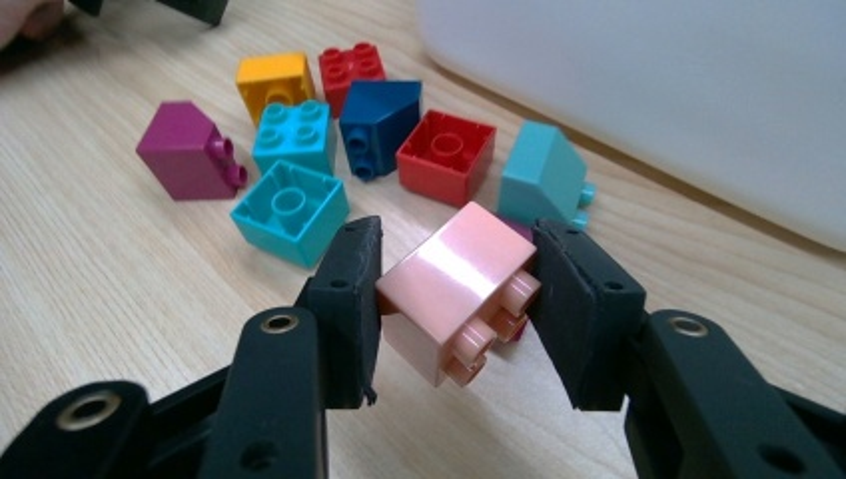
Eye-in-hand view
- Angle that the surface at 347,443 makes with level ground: 0°
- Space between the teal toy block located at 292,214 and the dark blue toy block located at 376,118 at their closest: 1.5 cm
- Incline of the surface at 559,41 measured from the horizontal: 87°
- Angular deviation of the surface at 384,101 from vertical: 88°
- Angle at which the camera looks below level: 55°
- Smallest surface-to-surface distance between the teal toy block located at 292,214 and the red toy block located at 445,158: 2.4 cm
